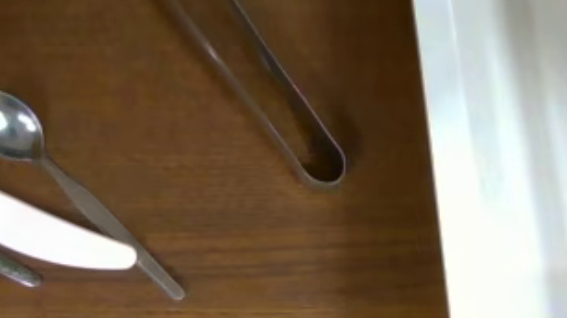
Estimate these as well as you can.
[request] From where this photo was taken, how far away is the spot at pixel x=26, y=189?
[reply] 11.5 inches
[request] From where this photo was taken, how far away is the spot at pixel x=337, y=244?
[reply] 11.6 inches
[request] From where this photo was taken, how far away is the spot at pixel x=433, y=263?
[reply] 11.6 inches
